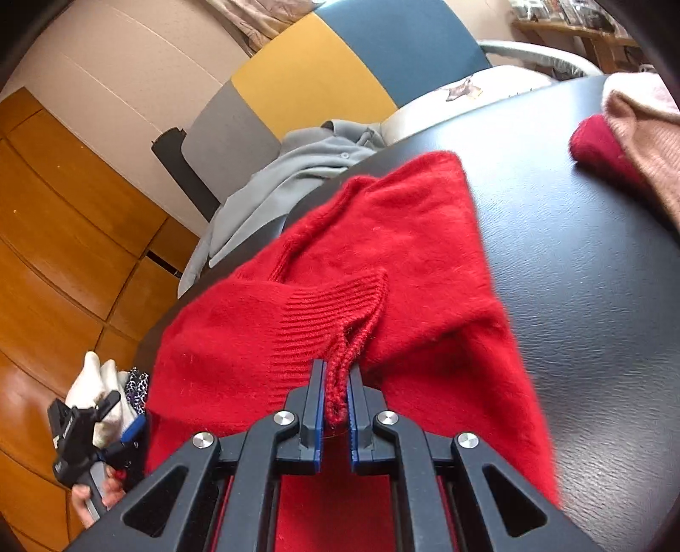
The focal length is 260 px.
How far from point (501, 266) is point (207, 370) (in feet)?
0.770

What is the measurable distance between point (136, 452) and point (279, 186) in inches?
25.95

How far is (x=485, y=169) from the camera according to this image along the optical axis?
17.7 cm

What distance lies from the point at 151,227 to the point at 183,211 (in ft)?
0.717

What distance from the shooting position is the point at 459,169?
0.551 feet

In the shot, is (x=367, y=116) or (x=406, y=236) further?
(x=367, y=116)

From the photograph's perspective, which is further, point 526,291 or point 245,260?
point 245,260

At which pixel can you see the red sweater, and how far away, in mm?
[382,237], 176 mm

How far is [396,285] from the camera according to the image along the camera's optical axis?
145mm

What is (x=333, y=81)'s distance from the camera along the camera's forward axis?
0.585 m

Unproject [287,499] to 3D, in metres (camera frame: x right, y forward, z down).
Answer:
(-0.028, 0.119, 0.122)

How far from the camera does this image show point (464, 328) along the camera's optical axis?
0.108 m

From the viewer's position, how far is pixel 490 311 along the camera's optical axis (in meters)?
0.104

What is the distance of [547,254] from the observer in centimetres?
11.5

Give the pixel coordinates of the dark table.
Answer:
(587, 263)

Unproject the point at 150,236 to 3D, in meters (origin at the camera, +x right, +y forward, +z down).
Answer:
(-0.984, 1.115, -0.316)

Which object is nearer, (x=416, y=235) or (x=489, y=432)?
(x=489, y=432)

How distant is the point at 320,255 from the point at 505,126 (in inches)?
9.42

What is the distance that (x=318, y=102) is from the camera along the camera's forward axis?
638 millimetres
